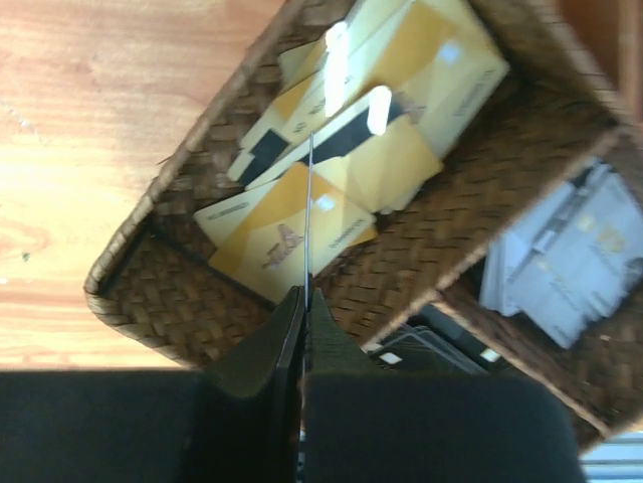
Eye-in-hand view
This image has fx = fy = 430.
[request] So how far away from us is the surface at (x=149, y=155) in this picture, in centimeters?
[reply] About 22.2 cm.
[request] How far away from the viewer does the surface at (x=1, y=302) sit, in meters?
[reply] It's about 0.263 m away.
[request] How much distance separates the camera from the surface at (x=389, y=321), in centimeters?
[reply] The surface at (x=389, y=321) sits about 18.4 cm away.
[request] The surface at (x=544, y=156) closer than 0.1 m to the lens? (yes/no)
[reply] no
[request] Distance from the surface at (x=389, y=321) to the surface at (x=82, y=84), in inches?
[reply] I'd say 7.1 in.
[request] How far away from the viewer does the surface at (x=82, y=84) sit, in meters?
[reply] 0.203 m.
